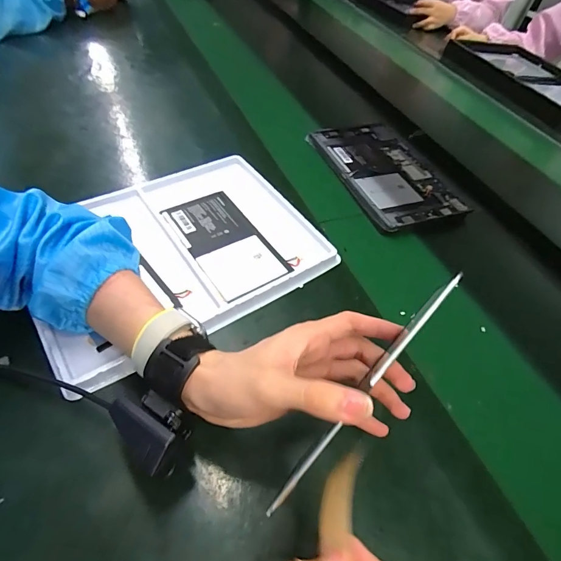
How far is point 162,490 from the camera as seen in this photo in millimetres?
290

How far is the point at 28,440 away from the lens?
1.003 ft

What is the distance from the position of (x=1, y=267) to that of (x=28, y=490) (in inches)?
6.94

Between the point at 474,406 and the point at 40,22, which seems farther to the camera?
the point at 40,22

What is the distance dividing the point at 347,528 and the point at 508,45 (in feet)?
4.92

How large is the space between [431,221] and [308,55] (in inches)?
28.05

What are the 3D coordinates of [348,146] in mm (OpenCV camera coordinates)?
(118, -231, 635)

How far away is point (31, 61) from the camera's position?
81.6cm

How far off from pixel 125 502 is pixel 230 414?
125 mm

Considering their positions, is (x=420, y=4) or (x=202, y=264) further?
(x=420, y=4)

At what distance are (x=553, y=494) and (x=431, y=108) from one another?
2.893 feet

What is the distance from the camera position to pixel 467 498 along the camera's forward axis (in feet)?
1.02

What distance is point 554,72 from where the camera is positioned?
1106 millimetres

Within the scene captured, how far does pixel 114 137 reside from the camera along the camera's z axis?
0.86m

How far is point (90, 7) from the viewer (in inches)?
36.88

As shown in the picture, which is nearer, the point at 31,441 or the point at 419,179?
the point at 31,441

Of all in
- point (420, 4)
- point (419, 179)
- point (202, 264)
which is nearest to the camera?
point (202, 264)

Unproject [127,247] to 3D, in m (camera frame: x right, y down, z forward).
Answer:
(-0.145, -0.031, 0.351)

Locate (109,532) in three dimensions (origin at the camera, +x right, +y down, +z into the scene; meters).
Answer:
(-0.125, 0.184, 0.270)

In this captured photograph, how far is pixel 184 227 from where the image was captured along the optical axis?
46.5 cm

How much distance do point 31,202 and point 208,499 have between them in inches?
11.66

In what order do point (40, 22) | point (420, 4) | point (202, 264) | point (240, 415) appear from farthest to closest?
point (420, 4)
point (40, 22)
point (202, 264)
point (240, 415)

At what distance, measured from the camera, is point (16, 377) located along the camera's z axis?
33.5cm
